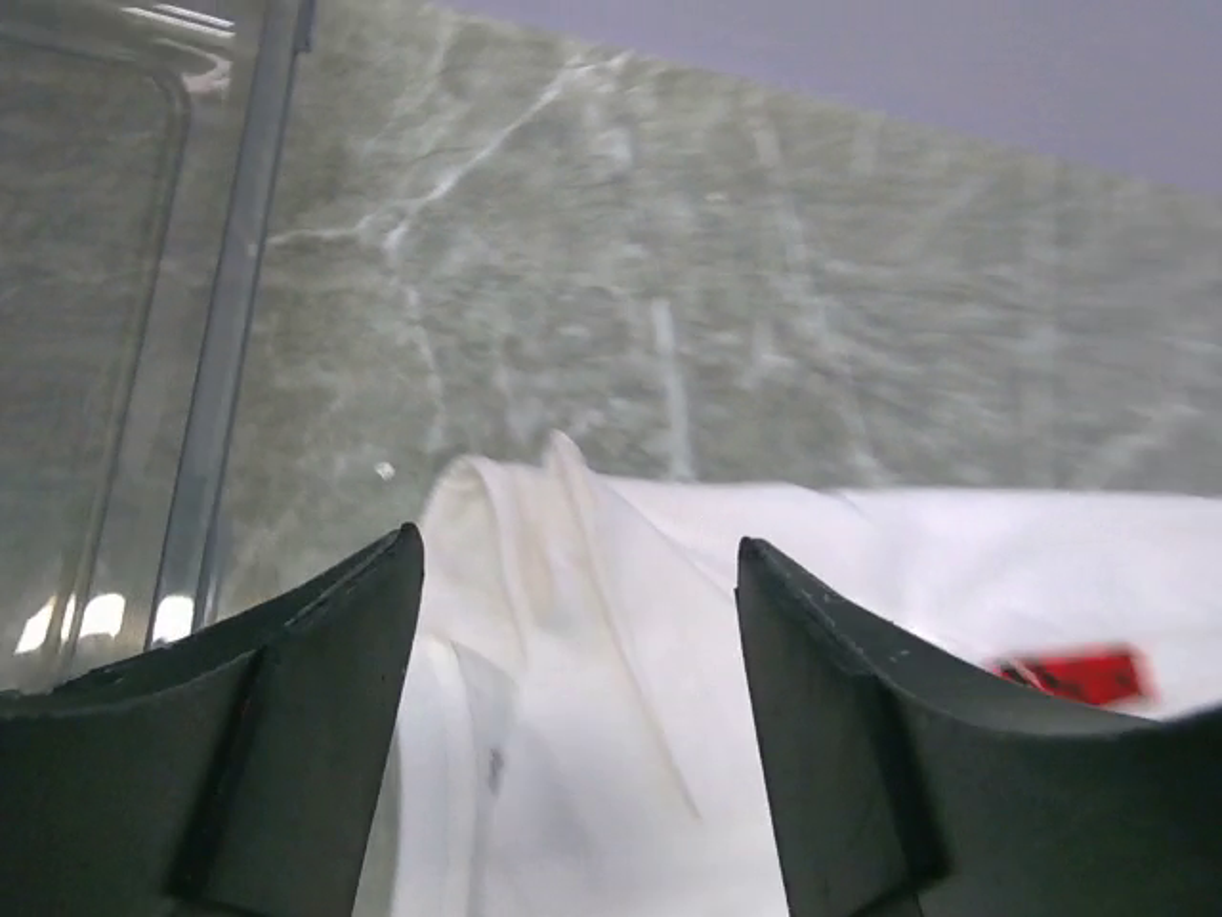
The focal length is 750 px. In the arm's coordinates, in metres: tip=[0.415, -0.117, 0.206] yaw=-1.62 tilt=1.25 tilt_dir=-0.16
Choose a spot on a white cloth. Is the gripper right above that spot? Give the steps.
White cloth: pixel (587, 583)
Going straight down, the gripper lands at: (453, 646)
Error right in the image ≈ 0.057 m
Error up in the image ≈ 0.030 m
Image right, in the arm's axes = (cos(yaw), sin(yaw)) = (cos(-1.62), sin(-1.62)) = (-0.049, -0.999)
Image up, in the arm's axes = (-sin(yaw), cos(yaw)) = (0.999, -0.049)
Move = error right * image right + error up * image up = 0.057 * (-0.049, -0.999) + 0.030 * (0.999, -0.049) = (0.027, -0.058) m
Goal = tip + move = (0.415, -0.117) + (0.027, -0.058) = (0.442, -0.175) m
Distance to move = sqrt(0.027^2 + (-0.058)^2) = 0.064 m
Lined up (within 0.02 m)? 0.064 >= 0.02, so no
